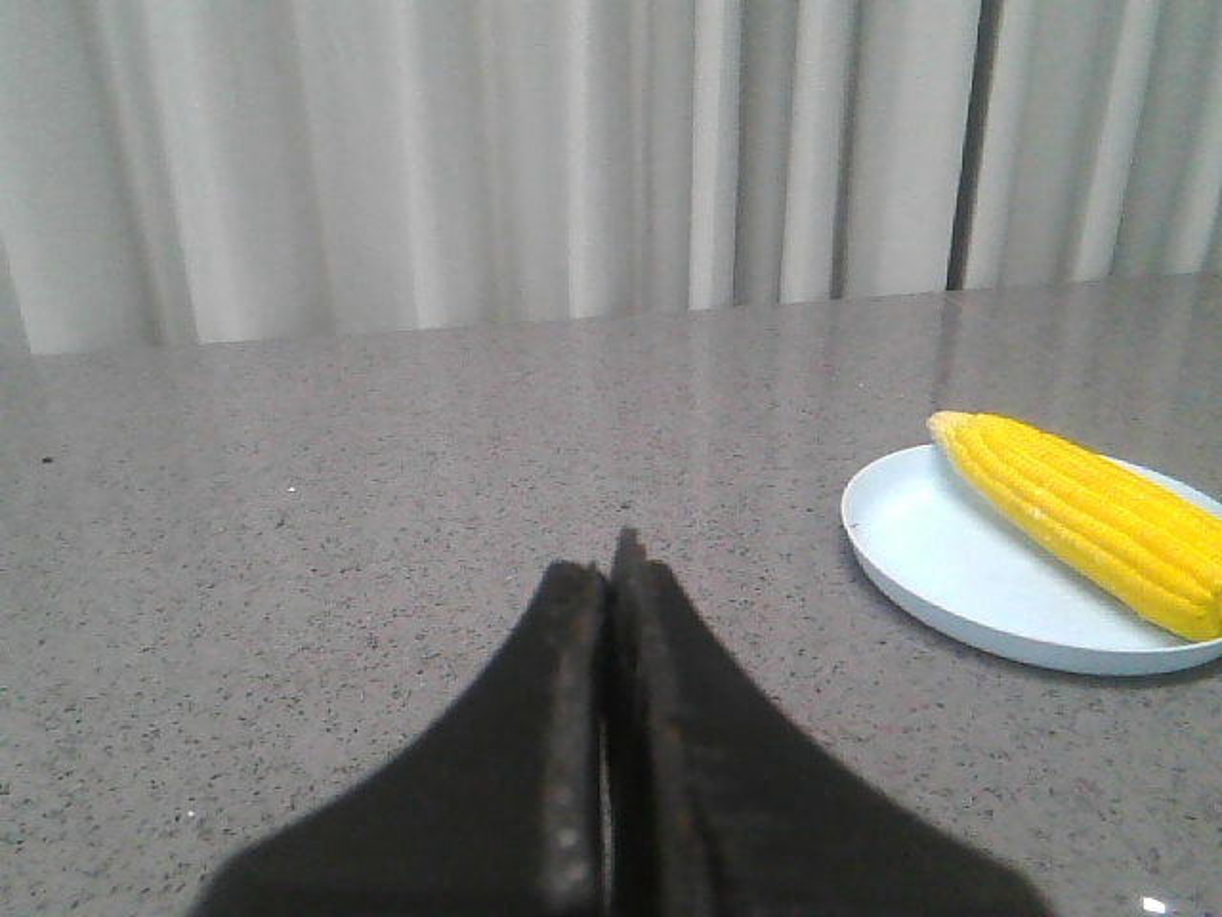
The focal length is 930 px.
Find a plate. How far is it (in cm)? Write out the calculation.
Pixel: (940, 553)
Endpoints: (850, 481), (1135, 673)
Size in the image = sqrt((1135 - 850)^2 + (673 - 481)^2) = 344 px
Real size: about 15.4 cm
Depth = focal length * real size / size in the image = 930 * 15.4 / 344 = 41.6 cm
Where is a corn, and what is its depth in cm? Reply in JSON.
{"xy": [1121, 530], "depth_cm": 39.6}
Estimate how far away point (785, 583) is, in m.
0.431
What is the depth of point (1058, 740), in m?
0.338
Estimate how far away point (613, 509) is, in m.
0.499
